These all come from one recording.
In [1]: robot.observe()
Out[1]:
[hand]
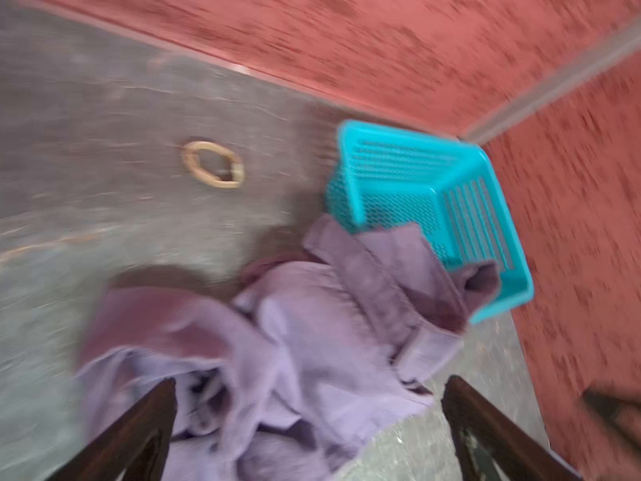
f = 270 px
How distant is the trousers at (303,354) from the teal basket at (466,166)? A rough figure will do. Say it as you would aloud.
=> Eighteen inches
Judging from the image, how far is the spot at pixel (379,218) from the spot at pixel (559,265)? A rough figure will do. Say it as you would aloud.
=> Seventeen inches
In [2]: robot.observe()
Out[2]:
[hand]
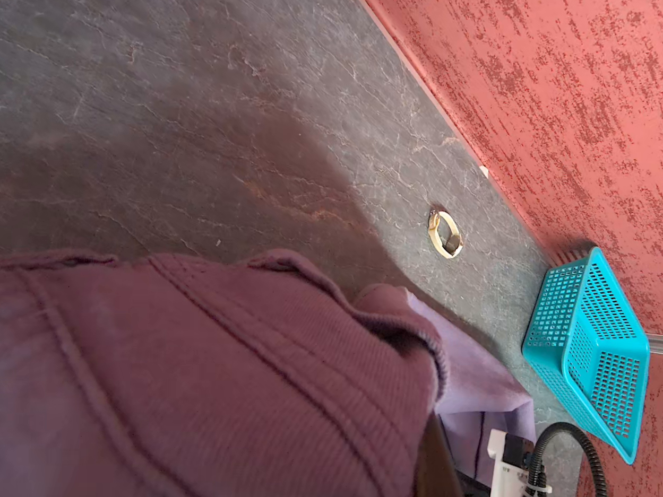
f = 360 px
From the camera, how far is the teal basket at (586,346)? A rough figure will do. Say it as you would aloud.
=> Thirty inches
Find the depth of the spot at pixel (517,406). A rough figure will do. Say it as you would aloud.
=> Nineteen inches
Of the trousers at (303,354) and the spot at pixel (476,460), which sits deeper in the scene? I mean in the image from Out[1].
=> The trousers at (303,354)
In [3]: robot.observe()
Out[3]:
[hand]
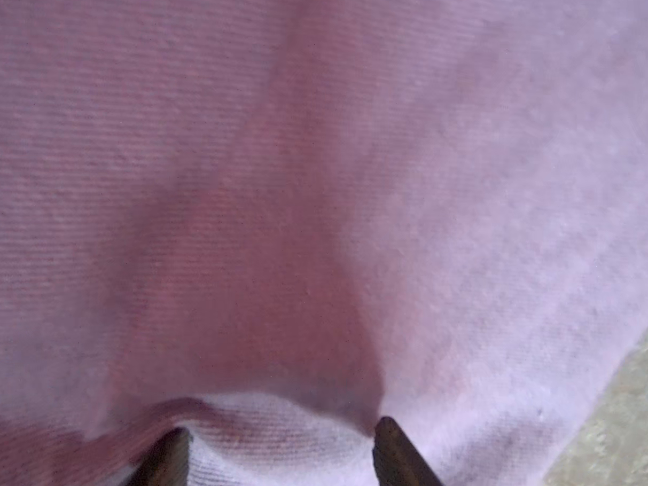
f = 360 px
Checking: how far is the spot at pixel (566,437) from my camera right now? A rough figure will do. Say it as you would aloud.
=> Seven inches
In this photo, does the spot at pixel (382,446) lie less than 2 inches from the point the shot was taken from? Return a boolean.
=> False
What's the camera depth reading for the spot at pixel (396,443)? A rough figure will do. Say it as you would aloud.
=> Three inches
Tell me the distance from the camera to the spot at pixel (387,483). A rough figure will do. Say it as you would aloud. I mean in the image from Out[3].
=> Three inches
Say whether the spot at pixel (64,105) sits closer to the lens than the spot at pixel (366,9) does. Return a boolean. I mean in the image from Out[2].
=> True
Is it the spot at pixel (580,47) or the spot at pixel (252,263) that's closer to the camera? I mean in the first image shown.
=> The spot at pixel (252,263)
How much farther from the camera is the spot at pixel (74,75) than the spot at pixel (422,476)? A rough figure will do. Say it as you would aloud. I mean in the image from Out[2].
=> Eleven inches
